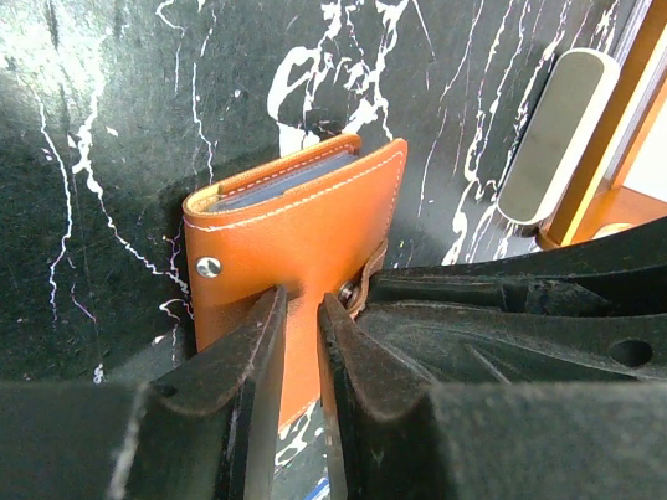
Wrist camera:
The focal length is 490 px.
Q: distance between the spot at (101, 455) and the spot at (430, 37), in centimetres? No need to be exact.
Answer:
about 17 centimetres
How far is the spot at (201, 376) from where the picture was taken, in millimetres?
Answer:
about 79 millimetres
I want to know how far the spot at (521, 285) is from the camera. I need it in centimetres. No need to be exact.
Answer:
about 16 centimetres
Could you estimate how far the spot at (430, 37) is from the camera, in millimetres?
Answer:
about 171 millimetres
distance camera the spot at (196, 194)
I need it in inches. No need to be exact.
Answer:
about 5 inches
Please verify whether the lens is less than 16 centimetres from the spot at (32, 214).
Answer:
yes
